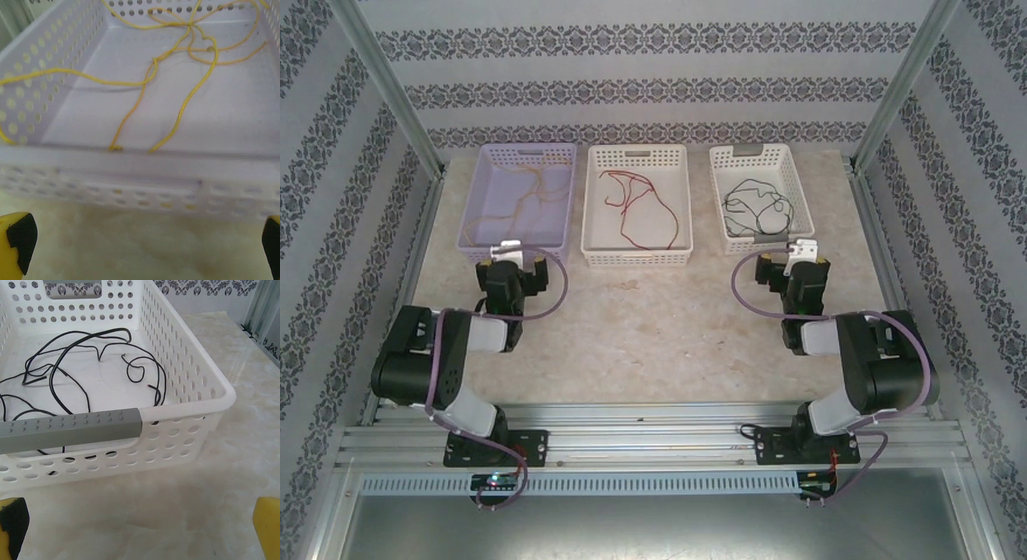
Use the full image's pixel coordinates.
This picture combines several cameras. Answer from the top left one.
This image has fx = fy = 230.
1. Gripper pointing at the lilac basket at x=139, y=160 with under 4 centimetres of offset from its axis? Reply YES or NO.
YES
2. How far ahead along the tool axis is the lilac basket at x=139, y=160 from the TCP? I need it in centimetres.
1.8
